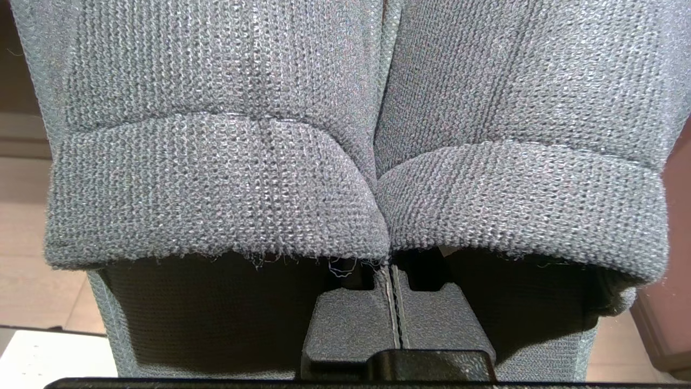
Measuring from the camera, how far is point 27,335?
16.32 inches

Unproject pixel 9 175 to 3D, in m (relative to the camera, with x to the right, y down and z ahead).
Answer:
(-0.796, -0.044, 0.809)

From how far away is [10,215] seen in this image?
29.72 inches

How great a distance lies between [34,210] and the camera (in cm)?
76.7

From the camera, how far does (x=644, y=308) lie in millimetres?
754

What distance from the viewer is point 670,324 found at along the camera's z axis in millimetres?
705

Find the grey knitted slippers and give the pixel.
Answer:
(345, 162)

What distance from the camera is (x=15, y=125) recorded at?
79.5cm

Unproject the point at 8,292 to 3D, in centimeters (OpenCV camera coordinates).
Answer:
(-66.0, 19.2, 67.0)

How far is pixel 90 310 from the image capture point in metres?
0.669

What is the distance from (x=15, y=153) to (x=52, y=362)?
67.6 centimetres

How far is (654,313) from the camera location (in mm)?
735

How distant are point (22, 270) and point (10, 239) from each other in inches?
3.48

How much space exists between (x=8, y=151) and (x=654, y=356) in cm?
151.0
